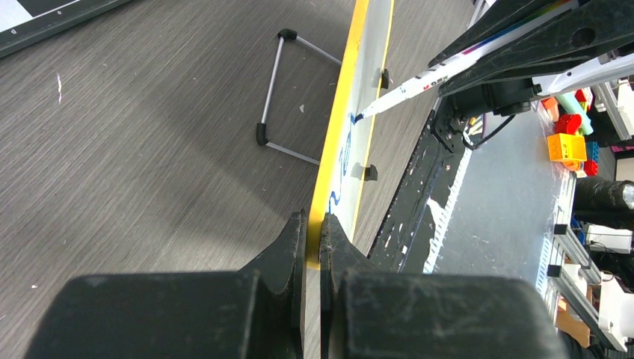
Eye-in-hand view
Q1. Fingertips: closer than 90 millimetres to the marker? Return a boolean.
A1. false

